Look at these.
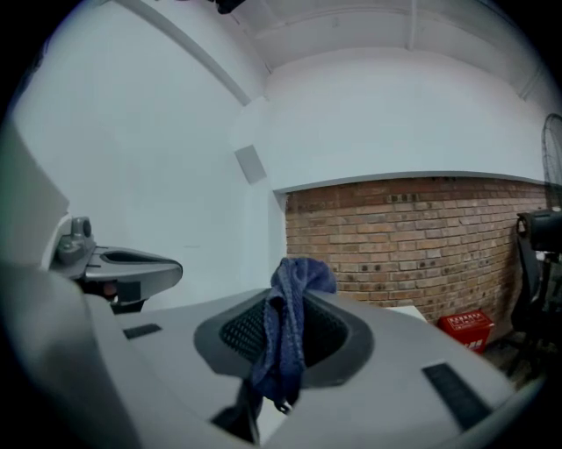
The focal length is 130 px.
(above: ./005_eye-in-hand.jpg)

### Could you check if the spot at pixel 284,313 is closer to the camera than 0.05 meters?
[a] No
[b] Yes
[a] No

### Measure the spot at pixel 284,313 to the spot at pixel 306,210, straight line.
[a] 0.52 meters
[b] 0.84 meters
[b] 0.84 meters

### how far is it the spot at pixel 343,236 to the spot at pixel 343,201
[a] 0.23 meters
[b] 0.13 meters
[a] 0.23 meters

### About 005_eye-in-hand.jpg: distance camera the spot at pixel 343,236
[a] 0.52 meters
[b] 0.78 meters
[b] 0.78 meters

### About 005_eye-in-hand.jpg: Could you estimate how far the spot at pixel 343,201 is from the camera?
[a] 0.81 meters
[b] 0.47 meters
[a] 0.81 meters

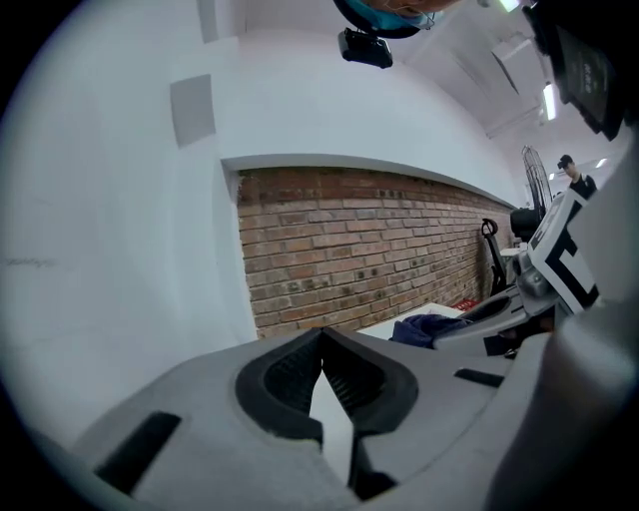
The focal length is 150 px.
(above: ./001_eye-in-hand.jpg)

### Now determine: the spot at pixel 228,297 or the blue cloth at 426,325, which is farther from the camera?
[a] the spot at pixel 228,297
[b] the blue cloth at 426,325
[a] the spot at pixel 228,297

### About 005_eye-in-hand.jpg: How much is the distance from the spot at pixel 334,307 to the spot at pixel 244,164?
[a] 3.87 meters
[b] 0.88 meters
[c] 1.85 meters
[b] 0.88 meters

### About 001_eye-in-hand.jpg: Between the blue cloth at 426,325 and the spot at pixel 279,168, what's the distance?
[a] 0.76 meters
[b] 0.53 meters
[a] 0.76 meters

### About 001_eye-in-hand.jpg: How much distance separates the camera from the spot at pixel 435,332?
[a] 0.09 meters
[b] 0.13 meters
[b] 0.13 meters

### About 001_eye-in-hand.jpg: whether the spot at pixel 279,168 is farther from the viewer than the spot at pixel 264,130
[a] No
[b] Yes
[b] Yes

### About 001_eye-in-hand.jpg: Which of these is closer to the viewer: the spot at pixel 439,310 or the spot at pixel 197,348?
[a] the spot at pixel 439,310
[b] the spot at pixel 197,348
[b] the spot at pixel 197,348

